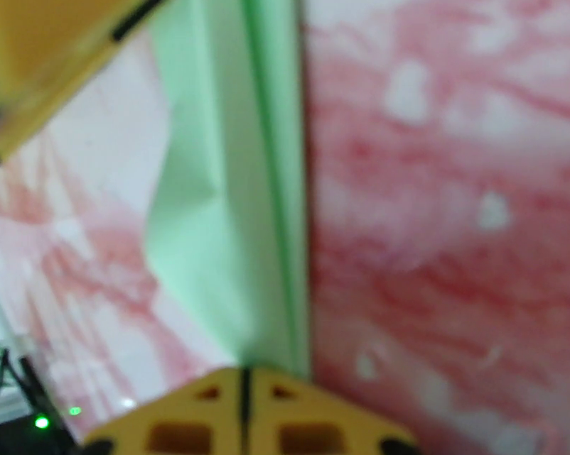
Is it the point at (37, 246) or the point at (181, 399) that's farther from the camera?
point at (37, 246)
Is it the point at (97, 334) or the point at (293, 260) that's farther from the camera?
point at (97, 334)
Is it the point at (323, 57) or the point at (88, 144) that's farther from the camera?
point at (88, 144)
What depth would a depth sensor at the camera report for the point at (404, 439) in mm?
67
